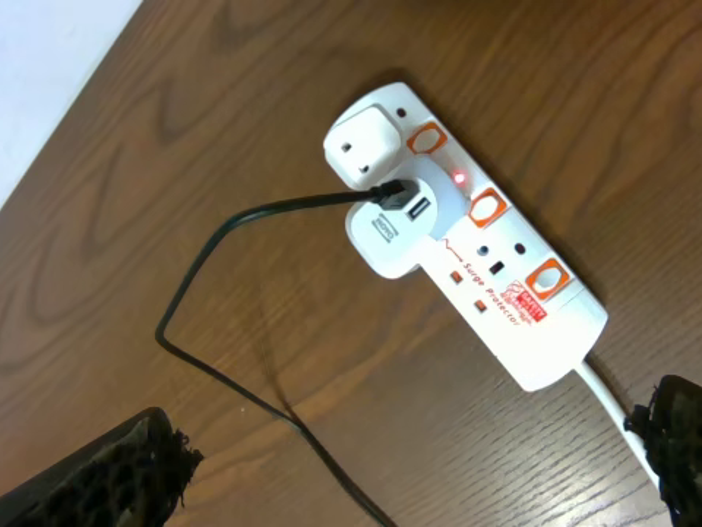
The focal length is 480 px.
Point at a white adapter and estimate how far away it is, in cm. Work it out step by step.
Pixel: (461, 233)
Opposite edges: (338, 119), (565, 373)
Size in the image = sqrt((565 - 338)^2 + (373 - 119)^2) = 341 px
True size: about 20.5 cm
Distance from the camera = focal length * true size / size in the image = 480 * 20.5 / 341 = 28.9 cm
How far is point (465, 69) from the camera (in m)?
0.297
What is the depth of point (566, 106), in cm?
27.9
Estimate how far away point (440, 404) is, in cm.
32.3
